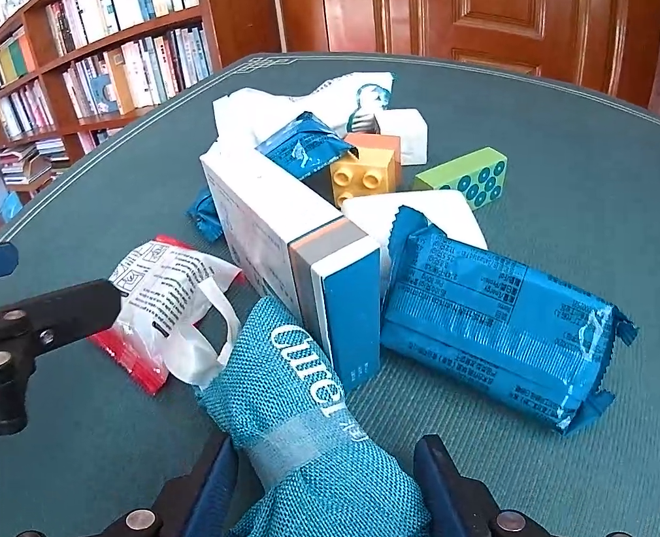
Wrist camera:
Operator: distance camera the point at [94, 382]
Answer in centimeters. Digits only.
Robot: 16.0
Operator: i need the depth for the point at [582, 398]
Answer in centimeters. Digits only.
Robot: 11.3
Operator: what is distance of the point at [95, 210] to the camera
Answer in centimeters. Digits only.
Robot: 28.4
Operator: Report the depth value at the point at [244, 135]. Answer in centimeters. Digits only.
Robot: 24.6
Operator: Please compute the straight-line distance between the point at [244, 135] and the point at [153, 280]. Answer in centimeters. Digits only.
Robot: 12.3
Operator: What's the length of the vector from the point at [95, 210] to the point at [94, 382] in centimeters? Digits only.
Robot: 17.7
